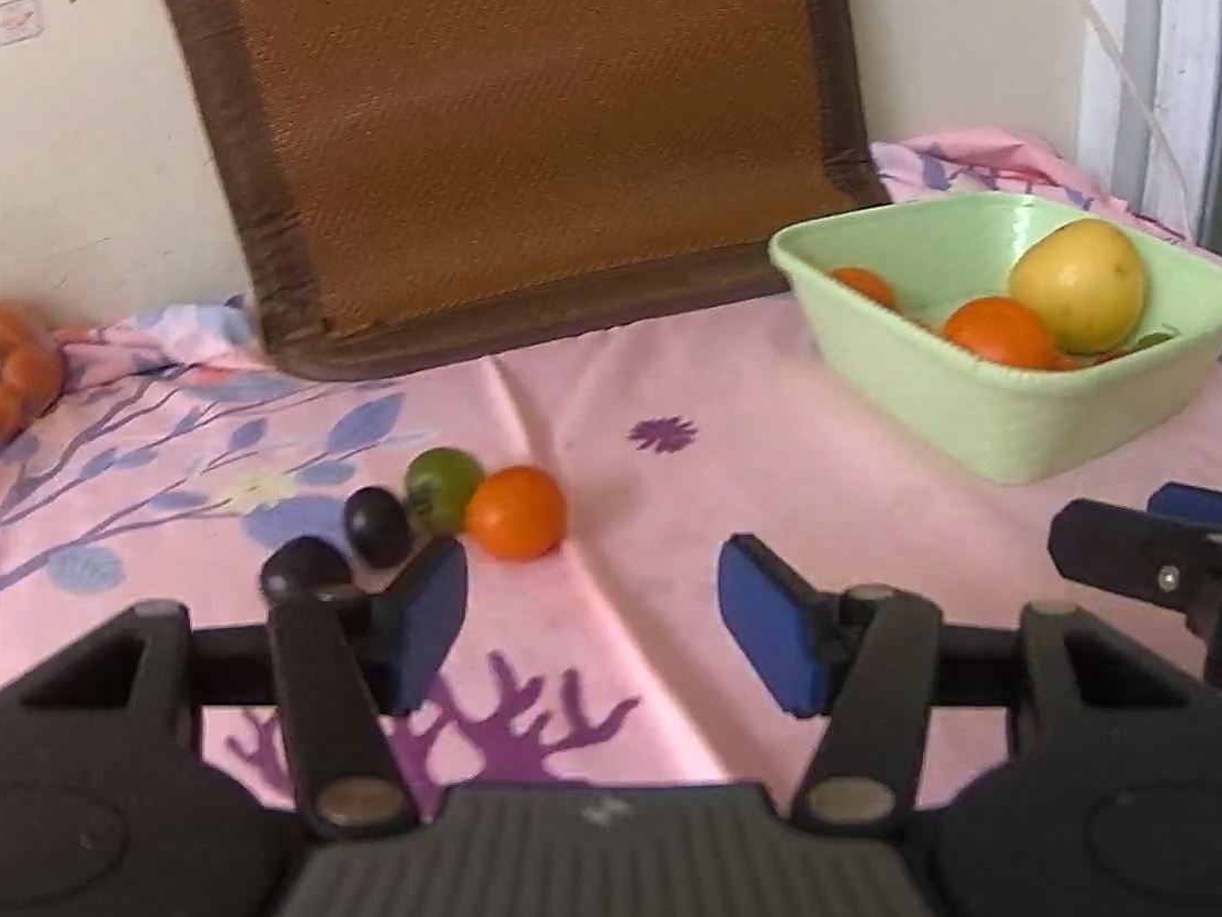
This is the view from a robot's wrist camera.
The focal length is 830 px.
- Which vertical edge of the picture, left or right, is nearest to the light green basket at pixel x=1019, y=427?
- Right.
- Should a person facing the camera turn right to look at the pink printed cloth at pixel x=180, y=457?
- Yes.
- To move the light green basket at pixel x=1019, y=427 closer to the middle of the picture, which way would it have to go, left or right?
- Left.
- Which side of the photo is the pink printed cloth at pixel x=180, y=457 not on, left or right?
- Right.
